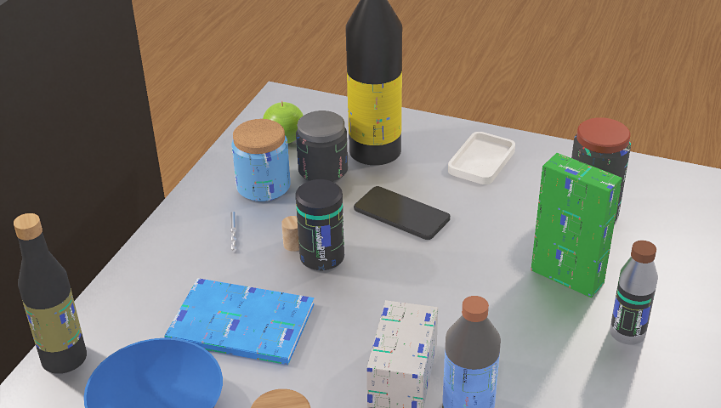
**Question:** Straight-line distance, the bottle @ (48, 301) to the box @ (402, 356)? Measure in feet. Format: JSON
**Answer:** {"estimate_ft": 1.4}

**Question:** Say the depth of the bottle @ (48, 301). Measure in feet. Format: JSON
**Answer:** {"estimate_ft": 4.2}

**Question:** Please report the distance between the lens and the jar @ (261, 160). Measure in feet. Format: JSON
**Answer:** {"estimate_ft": 5.2}

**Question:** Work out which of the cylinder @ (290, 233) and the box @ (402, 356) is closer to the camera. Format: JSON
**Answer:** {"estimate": "box"}

